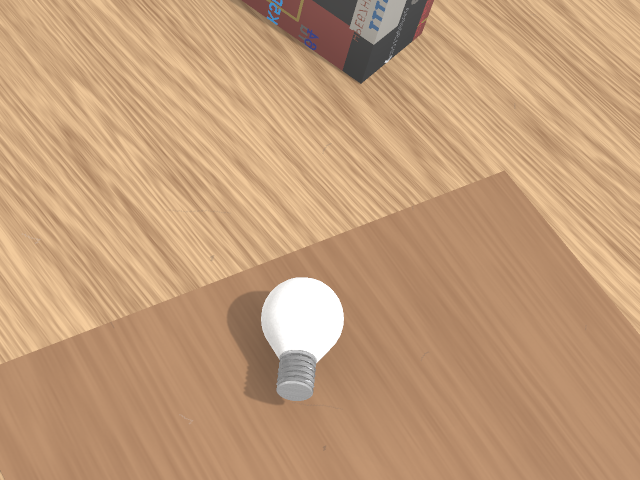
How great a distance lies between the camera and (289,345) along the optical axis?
1.310 ft

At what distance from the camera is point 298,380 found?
392mm

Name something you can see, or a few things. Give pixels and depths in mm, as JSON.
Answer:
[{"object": "bulb", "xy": [301, 331], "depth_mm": 399}]

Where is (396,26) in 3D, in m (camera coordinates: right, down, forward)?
(0.036, -0.100, 0.511)

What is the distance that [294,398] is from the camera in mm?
399

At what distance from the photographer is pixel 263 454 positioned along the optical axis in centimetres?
39.6

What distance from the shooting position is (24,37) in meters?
0.495

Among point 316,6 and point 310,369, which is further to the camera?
point 316,6

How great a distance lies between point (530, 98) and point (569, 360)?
0.151m

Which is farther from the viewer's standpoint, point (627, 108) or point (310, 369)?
point (627, 108)

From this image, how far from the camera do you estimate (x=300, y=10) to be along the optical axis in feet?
1.695

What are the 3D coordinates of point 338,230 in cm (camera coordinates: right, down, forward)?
(0.8, -0.4, 46.5)

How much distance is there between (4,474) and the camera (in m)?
0.372

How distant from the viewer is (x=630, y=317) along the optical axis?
1.539ft

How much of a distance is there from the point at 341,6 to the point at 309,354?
180mm

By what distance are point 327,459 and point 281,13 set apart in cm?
22.9

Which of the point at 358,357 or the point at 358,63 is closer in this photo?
the point at 358,357

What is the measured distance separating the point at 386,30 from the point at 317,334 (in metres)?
0.169
